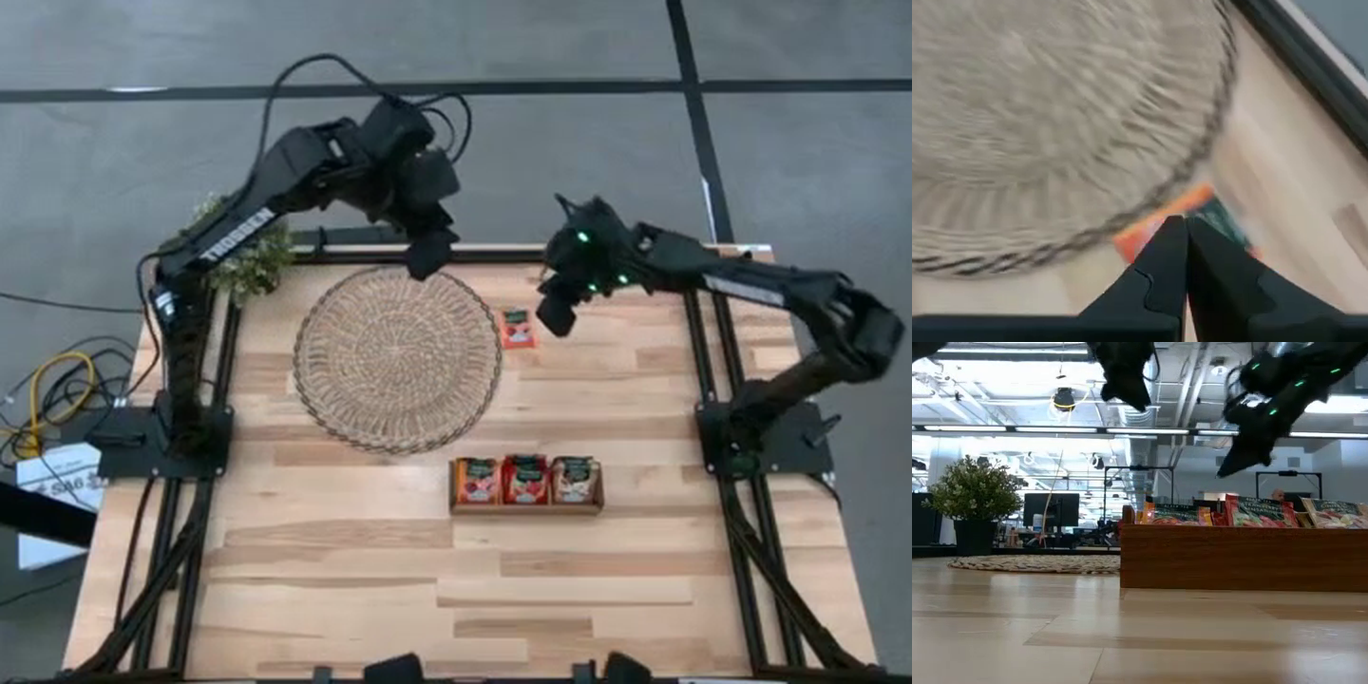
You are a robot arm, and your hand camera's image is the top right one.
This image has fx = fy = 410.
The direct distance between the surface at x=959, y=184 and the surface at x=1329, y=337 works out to 30.4 centimetres.
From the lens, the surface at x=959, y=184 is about 30.2 centimetres away.
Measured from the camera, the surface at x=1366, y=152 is 29.0 centimetres away.
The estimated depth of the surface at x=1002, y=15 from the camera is 37.2 centimetres.
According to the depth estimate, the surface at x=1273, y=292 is 6.6 centimetres from the camera.
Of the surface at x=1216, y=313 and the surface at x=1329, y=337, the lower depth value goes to the surface at x=1329, y=337.
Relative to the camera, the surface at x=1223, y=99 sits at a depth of 32.0 centimetres.
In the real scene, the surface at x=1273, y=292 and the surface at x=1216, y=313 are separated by 1.4 centimetres, point to point.
